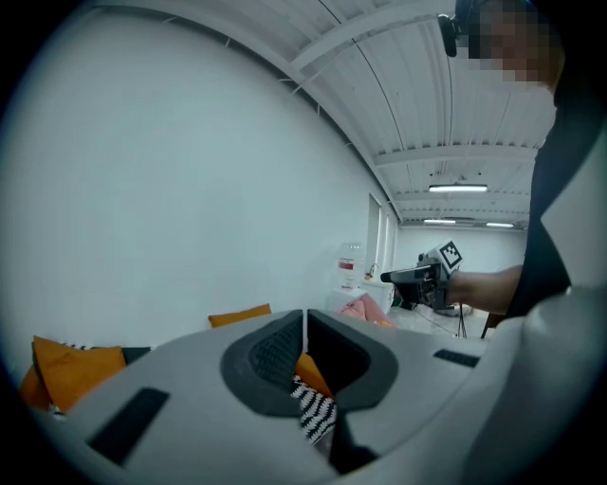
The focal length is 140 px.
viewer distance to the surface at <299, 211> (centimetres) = 116
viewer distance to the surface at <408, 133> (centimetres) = 143
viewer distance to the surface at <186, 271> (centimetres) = 58
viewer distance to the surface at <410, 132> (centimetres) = 140
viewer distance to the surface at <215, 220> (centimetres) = 69
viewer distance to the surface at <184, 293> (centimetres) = 57
